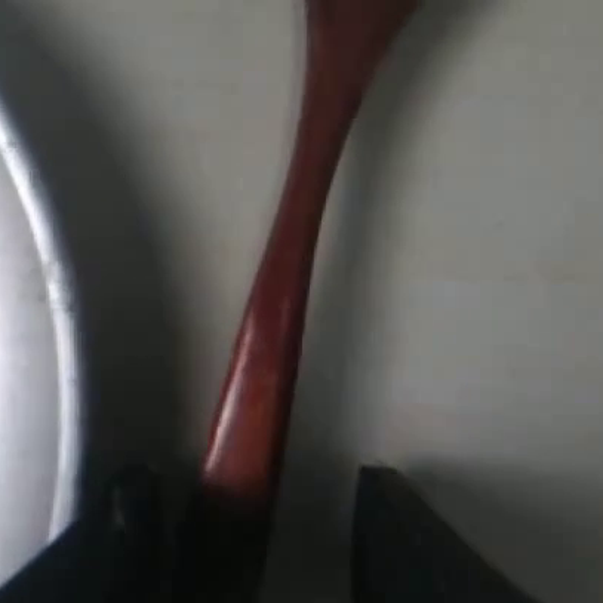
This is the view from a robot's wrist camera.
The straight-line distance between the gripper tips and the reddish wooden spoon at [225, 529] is 0.009 metres.
